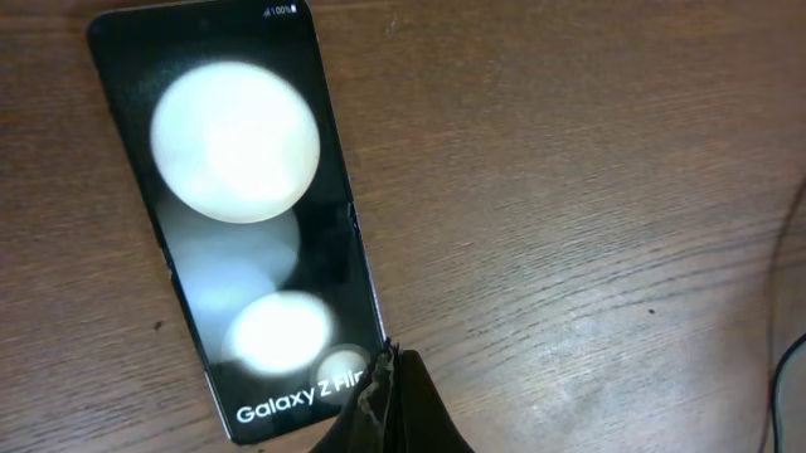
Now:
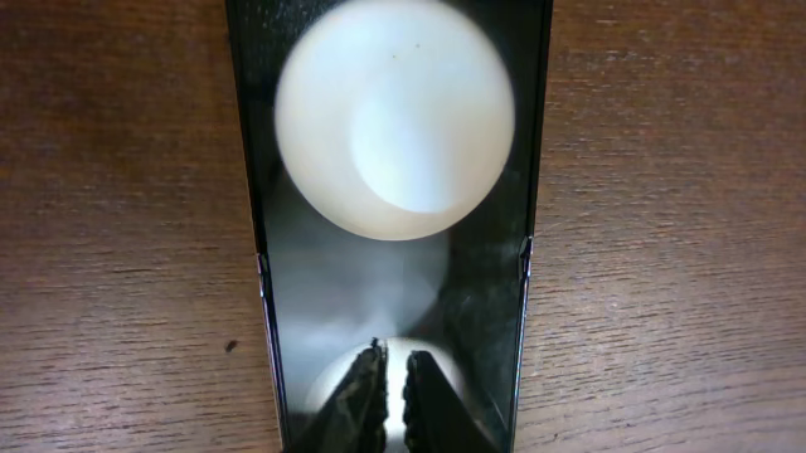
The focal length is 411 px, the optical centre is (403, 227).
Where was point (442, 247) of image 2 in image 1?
[291, 220]
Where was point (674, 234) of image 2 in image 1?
[465, 183]
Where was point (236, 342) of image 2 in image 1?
[161, 322]
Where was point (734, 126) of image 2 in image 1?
[481, 103]
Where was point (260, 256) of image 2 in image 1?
[164, 252]
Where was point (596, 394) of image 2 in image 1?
[448, 312]
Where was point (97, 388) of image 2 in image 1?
[59, 380]
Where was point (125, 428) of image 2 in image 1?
[86, 409]
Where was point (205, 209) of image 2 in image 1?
[119, 227]
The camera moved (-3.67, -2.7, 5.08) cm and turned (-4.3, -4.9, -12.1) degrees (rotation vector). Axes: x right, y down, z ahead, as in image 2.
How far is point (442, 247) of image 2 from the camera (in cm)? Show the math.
In image 1: (291, 220)
Lens distortion: small
Without the rotation = (291, 220) rotated by (4.3, 4.9, 12.1) degrees = (334, 170)
Parallax in x = 334 - 442 = -108 px
Pixels from centre = 334 - 403 = -69 px
Depth = (focal length * move right - pixels from centre * move ahead) / parallax = (411 * (-3.67) - (-69) * 5.08) / (-108) = (-1508.37 - (-350.52)) / (-108) = -1157.85 / (-108) = 10.7 cm
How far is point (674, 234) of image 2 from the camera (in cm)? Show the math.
In image 1: (465, 183)
Lens distortion: small
Without the rotation = (465, 183) rotated by (4.3, 4.9, 12.1) degrees = (513, 169)
Parallax in x = 513 - 674 = -161 px
Pixels from centre = 513 - 403 = 110 px
Depth = (focal length * move right - pixels from centre * move ahead) / parallax = (411 * (-3.67) - 110 * 5.08) / (-161) = (-1508.37 - 558.8) / (-161) = -2067.17 / (-161) = 12.8 cm
